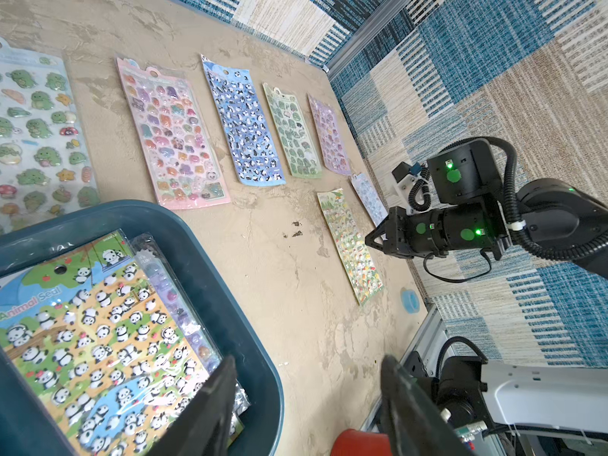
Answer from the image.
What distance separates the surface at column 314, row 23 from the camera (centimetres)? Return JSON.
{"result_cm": 62}
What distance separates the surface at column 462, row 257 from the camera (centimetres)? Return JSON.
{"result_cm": 64}
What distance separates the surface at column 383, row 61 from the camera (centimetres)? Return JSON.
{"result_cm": 69}
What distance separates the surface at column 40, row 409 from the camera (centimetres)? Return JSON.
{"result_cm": 19}
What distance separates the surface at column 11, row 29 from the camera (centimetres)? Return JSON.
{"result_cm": 26}
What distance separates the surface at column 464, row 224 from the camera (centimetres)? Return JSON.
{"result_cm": 32}
